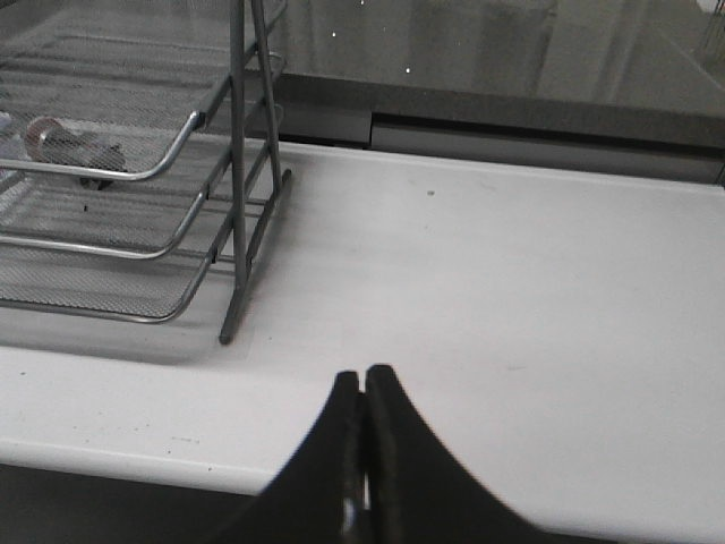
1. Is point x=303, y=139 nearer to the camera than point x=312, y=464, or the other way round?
Point x=312, y=464
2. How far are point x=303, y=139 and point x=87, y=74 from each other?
30.2 centimetres
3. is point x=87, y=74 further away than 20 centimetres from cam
Yes
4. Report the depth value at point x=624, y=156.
72.0 centimetres
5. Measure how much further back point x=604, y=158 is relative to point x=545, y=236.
10.1 centimetres
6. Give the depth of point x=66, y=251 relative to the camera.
39.1 centimetres
